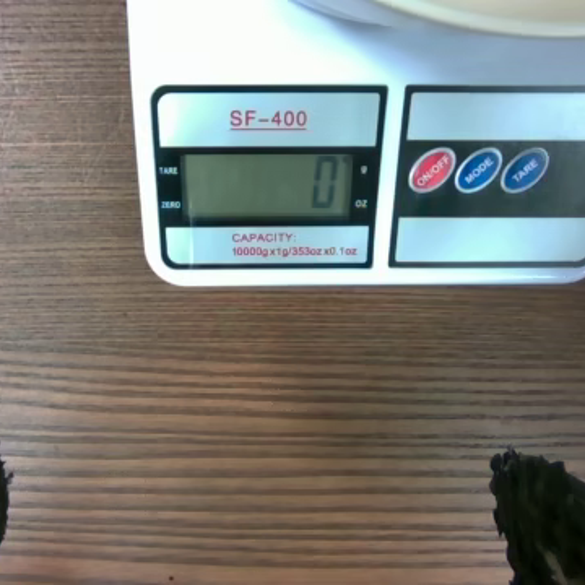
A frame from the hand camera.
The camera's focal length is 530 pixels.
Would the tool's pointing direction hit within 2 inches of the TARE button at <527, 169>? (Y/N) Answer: N.
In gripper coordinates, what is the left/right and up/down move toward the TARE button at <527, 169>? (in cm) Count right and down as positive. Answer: (8.2, -3.6)
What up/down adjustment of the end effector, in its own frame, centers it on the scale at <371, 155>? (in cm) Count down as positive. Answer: -4.0
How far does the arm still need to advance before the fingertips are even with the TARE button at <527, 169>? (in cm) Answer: 9.1
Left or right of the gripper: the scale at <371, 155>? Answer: right
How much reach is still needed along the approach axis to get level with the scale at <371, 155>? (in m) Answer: 0.090
